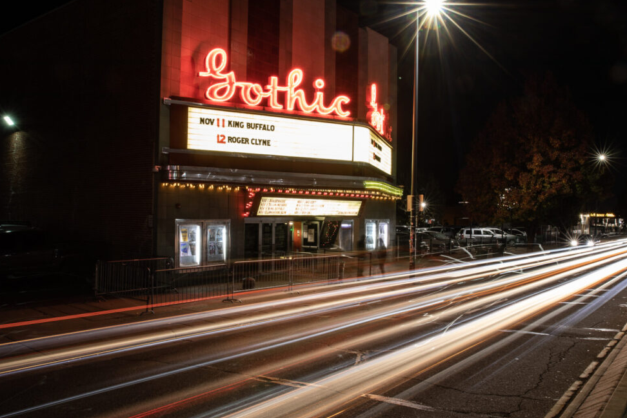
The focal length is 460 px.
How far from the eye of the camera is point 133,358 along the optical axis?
923 centimetres

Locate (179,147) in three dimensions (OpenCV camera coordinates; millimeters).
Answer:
(-5422, -2500, 19081)

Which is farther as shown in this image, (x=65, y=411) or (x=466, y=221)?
(x=466, y=221)

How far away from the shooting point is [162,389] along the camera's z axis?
738 cm

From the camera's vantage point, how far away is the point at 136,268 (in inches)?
649

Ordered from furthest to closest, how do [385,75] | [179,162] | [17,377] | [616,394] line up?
[385,75]
[179,162]
[17,377]
[616,394]

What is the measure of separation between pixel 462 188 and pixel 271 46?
26.4m

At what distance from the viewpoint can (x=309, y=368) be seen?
8279 millimetres

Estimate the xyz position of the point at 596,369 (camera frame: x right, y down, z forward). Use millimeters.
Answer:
(5053, 2862, 7917)

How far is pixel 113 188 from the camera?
806 inches

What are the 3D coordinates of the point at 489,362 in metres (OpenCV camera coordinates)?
(3.36, 2.93, 8.57)

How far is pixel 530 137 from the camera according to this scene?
37.9m

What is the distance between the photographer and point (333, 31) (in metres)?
26.6

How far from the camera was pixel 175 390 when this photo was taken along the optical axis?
7.31 m

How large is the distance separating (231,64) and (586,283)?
729 inches

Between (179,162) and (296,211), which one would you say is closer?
(179,162)

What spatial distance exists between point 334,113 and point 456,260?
41.1ft

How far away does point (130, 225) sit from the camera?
19.5 metres

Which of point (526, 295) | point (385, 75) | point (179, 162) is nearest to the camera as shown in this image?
point (526, 295)

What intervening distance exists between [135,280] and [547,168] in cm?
3316

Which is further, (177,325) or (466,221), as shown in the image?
(466,221)

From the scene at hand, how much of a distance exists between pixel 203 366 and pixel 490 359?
216 inches

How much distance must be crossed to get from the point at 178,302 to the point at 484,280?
13.1 m
